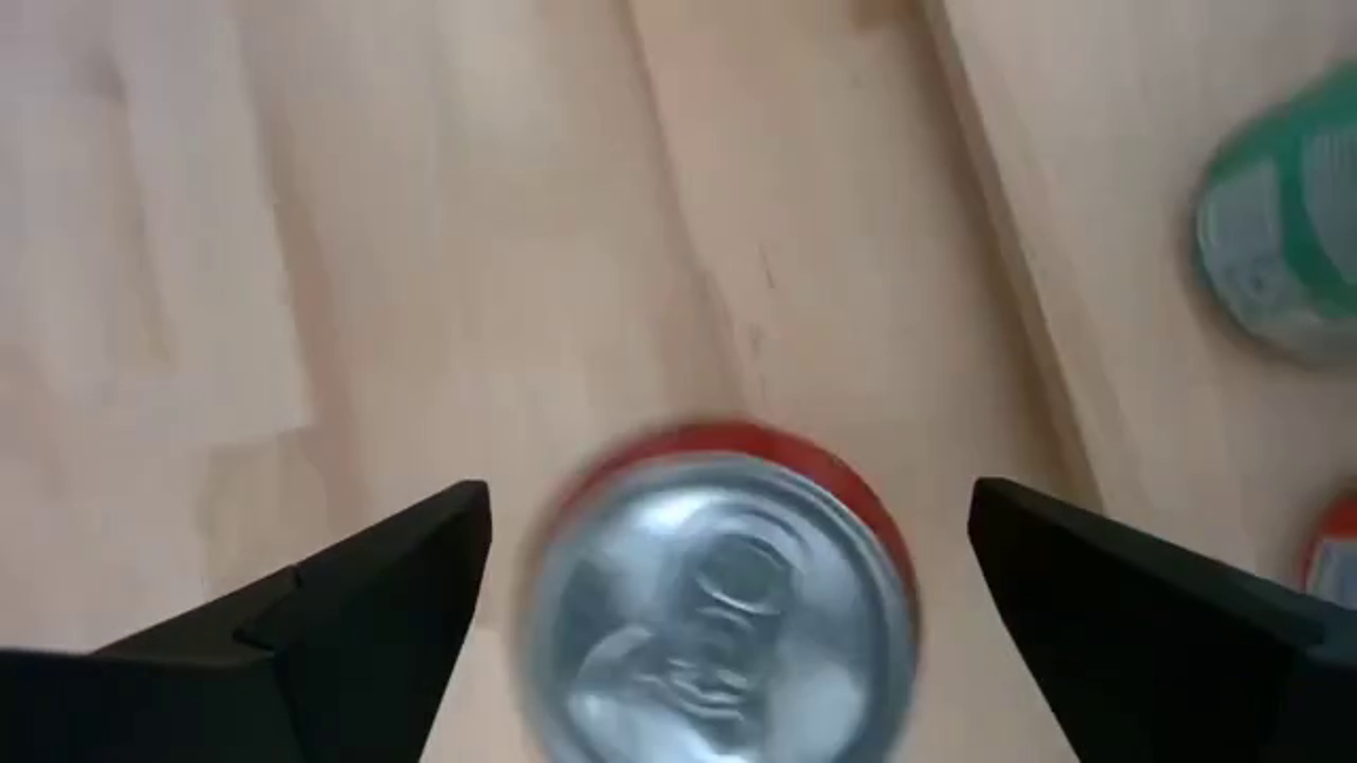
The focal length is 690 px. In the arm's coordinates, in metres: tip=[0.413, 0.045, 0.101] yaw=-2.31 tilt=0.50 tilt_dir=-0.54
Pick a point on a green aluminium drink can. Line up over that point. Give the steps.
Green aluminium drink can: at (1279, 200)
Spot straight below the gripper: (745, 490)
Error right in the image ≈ 0.116 m
Error up in the image ≈ 0.063 m
Image right, in the arm's axes = (cos(yaw), sin(yaw)) = (cos(-2.31), sin(-2.31)) = (-0.674, -0.739)
Image up, in the arm's axes = (-sin(yaw), cos(yaw)) = (0.739, -0.674)
Move = error right × image right + error up × image up = 0.116 × (-0.674, -0.739) + 0.063 × (0.739, -0.674) = (-0.032, -0.128) m
Target = tip + move = (0.413, 0.045) + (-0.032, -0.128) = (0.381, -0.083) m
Length of the move = √((-0.032)² + (-0.128)²) = 0.132 m
Lined up before moving (within 0.02 m)? 0.132 ≥ 0.02, so no
